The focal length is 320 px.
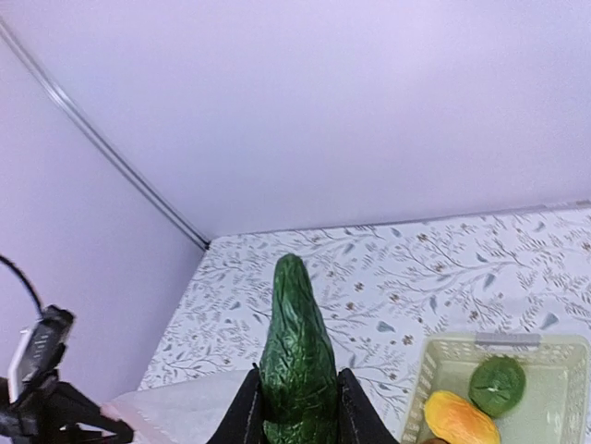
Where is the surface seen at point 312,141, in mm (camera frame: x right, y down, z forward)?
(27, -135, 527)

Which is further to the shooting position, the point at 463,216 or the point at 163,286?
the point at 163,286

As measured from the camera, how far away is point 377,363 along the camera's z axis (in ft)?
1.42

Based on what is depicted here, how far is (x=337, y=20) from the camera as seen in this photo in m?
0.35

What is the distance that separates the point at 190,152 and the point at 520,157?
2.085ft

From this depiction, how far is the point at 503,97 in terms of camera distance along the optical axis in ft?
1.13

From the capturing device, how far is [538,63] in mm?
285

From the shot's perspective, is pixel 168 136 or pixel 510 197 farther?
pixel 168 136

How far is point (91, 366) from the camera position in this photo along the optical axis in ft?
2.01

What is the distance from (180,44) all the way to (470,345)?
61.1cm

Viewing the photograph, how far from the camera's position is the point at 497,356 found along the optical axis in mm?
311

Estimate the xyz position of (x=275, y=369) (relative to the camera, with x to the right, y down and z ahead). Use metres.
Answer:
(-0.005, 0.038, 0.074)

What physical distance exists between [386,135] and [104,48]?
56.3 cm

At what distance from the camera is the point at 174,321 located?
0.76 meters

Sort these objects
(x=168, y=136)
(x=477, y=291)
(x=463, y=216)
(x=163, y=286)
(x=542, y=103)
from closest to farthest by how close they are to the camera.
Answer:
1. (x=542, y=103)
2. (x=477, y=291)
3. (x=463, y=216)
4. (x=168, y=136)
5. (x=163, y=286)

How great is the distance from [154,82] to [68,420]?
22.00 inches

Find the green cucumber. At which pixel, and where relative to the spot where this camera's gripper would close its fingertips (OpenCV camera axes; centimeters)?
(295, 342), offset (-0.2, -2.2, -2.0)

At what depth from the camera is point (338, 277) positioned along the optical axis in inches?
23.11
